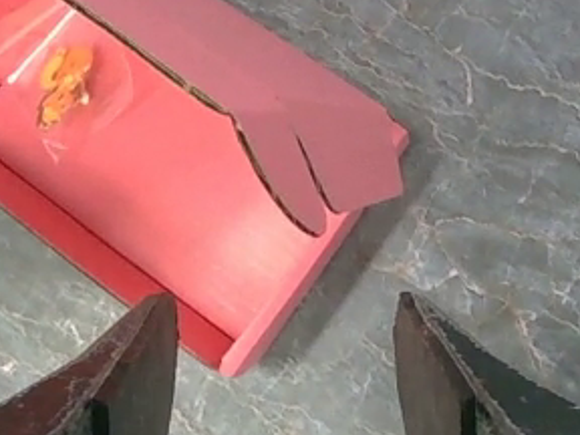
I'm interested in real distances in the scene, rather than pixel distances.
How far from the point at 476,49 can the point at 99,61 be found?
0.114 m

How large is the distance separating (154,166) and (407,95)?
0.080 metres

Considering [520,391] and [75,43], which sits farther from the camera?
[75,43]

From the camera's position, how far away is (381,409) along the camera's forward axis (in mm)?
225

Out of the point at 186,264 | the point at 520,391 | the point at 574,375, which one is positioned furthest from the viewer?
the point at 186,264

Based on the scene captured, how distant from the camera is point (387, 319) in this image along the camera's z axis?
227 millimetres

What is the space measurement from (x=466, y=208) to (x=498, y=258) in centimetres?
1.7

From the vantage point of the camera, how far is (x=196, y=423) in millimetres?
238

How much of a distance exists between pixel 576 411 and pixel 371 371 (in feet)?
0.452

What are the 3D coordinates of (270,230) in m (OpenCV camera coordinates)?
(-0.006, 0.004, 0.233)

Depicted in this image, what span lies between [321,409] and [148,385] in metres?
0.119

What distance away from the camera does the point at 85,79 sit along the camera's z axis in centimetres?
24.6

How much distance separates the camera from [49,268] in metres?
0.253

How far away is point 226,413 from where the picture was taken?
236 mm

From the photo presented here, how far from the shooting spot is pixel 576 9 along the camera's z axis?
0.219m

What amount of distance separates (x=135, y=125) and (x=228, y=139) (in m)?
0.030

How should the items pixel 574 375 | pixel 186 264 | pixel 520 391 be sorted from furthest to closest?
1. pixel 186 264
2. pixel 574 375
3. pixel 520 391

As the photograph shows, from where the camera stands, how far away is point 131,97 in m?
0.244

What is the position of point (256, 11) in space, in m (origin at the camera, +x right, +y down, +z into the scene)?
(-0.010, -0.063, 0.242)

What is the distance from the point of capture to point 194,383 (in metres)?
0.239

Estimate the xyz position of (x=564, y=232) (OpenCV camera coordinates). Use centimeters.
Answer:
(7.6, 0.4, 21.7)

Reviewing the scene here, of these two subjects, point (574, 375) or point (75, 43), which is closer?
point (574, 375)

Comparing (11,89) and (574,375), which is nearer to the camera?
(574,375)
